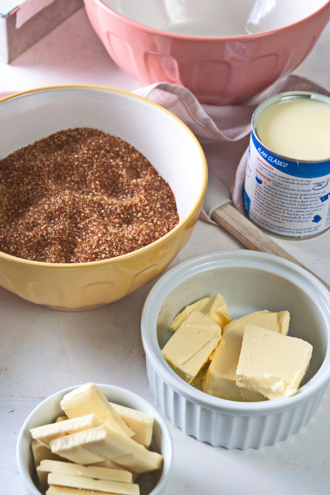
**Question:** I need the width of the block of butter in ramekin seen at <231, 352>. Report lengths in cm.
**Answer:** approximately 3.8 cm

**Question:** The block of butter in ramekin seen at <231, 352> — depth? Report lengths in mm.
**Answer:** approximately 479 mm

